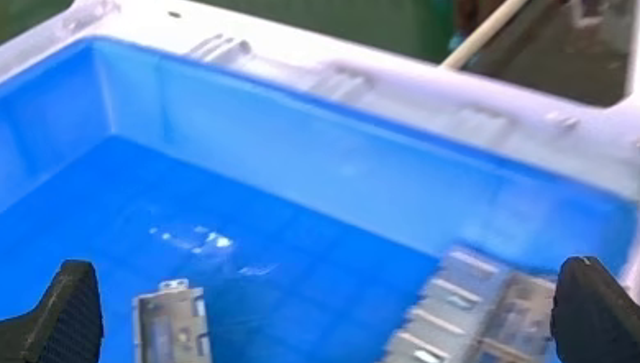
When pixel <156, 206> and pixel <309, 9> are compared by camera distance, the farther is pixel <309, 9>.
Of pixel <589, 186> and pixel <196, 194>, the one nearer the lens is pixel <589, 186>.
The camera depth at pixel <248, 222> is 16.8 inches.
Of pixel <164, 104> and pixel <458, 170>, the more distant from the viewpoint is pixel <164, 104>.
Between pixel <196, 194> and pixel <248, 222>, the distance is 1.8 inches.
Between pixel <164, 104> and pixel <309, 9>, the distance is 131.0 inches.
Straight-line distance, pixel <589, 186> to pixel <458, 170>: 2.5 inches.
